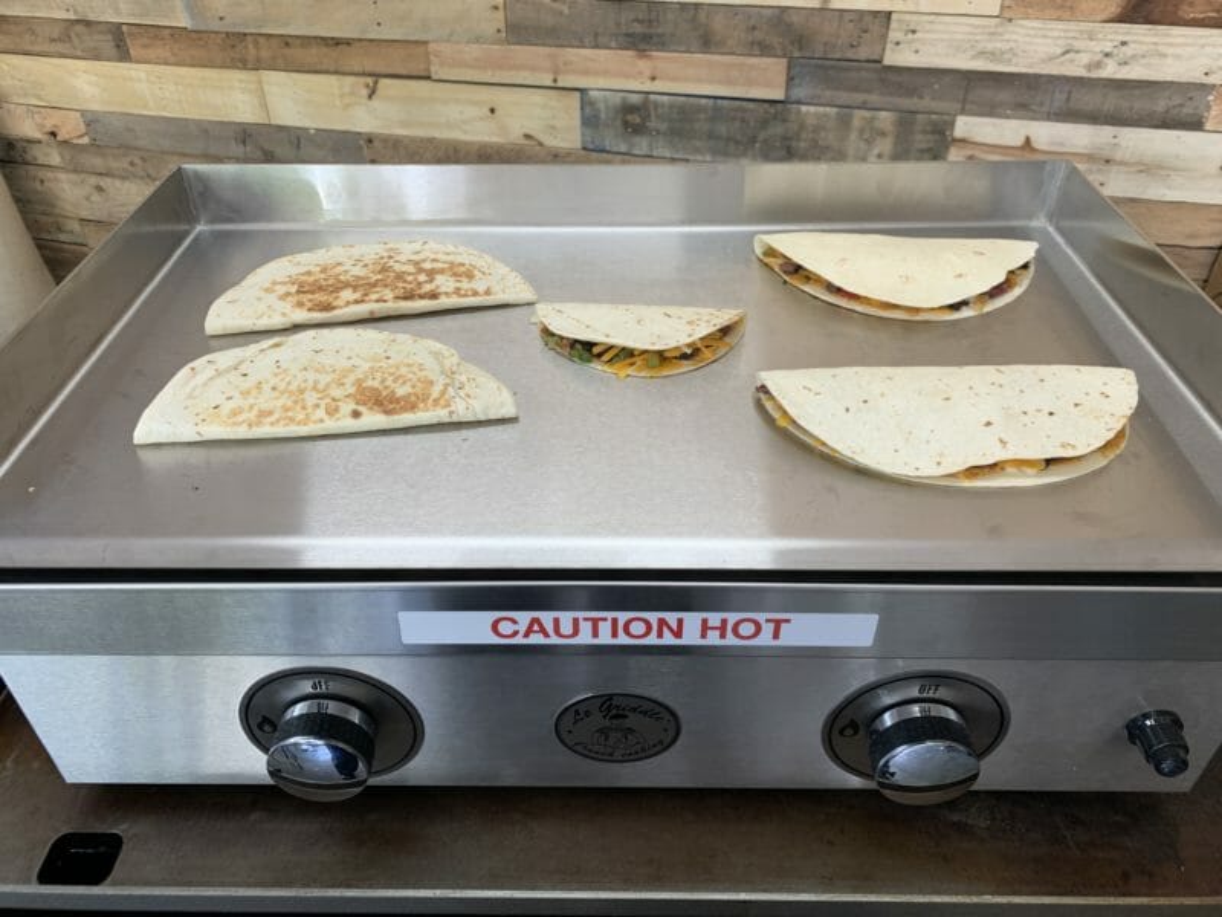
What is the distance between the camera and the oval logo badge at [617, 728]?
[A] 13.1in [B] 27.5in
[B] 27.5in
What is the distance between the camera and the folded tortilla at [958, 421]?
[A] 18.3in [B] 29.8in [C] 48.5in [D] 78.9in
[B] 29.8in
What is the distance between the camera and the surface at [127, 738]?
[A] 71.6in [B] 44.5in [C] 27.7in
[C] 27.7in
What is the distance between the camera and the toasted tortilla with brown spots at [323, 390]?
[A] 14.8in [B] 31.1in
[B] 31.1in
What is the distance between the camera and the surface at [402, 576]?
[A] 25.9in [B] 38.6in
[A] 25.9in
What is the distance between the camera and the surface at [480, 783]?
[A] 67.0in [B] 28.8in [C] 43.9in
[B] 28.8in
